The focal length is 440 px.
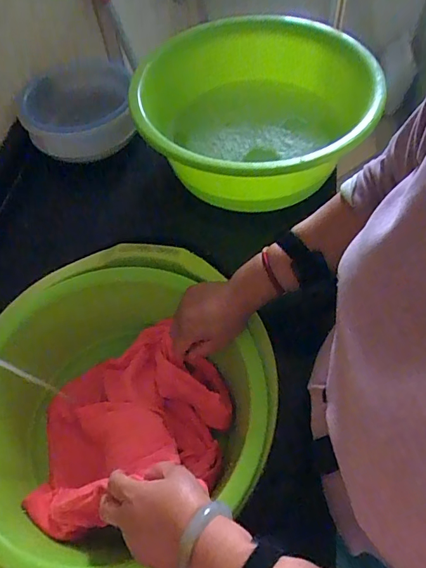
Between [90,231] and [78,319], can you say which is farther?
[90,231]

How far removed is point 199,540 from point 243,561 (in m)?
0.043

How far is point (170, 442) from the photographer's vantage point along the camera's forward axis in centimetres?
53.0

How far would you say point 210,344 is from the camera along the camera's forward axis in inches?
21.28

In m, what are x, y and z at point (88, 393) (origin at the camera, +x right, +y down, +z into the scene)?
(-0.174, 0.154, 0.611)

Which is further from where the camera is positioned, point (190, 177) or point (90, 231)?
point (90, 231)

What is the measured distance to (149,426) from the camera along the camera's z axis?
55.6 centimetres

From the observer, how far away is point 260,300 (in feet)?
1.682

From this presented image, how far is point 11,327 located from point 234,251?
1.072 ft

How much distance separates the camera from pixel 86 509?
49.0 centimetres

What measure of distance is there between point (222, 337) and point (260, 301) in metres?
0.067

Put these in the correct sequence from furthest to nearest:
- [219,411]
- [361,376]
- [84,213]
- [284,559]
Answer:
[84,213]
[219,411]
[284,559]
[361,376]

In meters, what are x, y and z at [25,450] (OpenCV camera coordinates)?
(-0.239, 0.212, 0.556)

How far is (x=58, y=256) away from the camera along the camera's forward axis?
87.8 cm

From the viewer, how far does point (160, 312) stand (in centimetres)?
65.0

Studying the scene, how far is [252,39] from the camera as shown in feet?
2.488

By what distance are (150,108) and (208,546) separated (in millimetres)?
669

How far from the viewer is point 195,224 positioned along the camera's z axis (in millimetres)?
656

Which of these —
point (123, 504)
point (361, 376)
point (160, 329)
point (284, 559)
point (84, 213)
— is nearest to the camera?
point (361, 376)

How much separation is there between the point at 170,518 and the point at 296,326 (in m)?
0.255

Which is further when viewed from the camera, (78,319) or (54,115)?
(54,115)

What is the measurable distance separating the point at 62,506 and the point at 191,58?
720 mm

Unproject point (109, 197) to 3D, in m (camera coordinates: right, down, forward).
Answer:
(-0.191, -0.159, 0.803)
